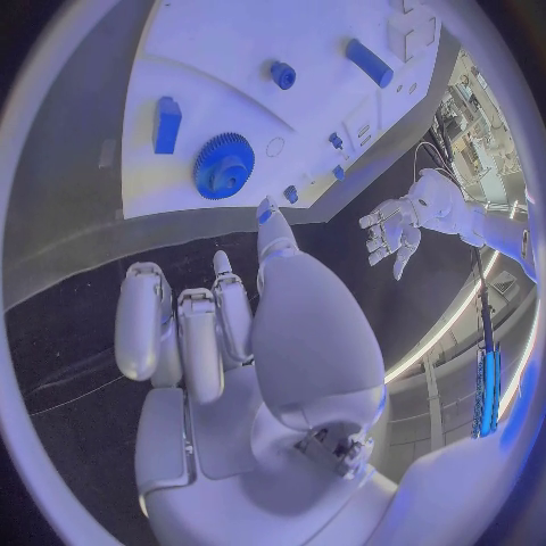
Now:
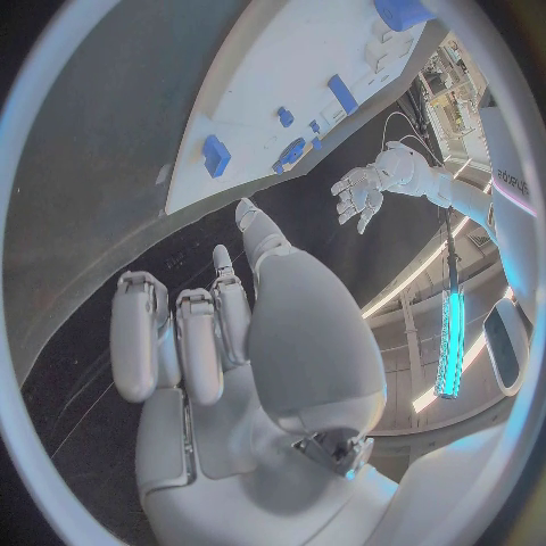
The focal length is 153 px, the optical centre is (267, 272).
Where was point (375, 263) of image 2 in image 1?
[400, 324]
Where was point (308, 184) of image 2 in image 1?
[330, 236]
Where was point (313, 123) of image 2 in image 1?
[333, 136]
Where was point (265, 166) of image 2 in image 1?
[273, 189]
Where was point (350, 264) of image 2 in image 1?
[373, 325]
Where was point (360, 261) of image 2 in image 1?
[383, 321]
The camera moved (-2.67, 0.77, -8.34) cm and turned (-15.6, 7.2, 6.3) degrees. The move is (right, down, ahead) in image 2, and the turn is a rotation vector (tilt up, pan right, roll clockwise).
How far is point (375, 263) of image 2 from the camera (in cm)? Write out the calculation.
Same point in image 1: (400, 324)
Lens distortion: too large to triangulate
Depth by eye ≈ 105.4 cm
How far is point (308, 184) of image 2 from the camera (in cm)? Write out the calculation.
Same point in image 1: (330, 236)
Lens distortion: too large to triangulate
Depth by eye ≈ 97.0 cm
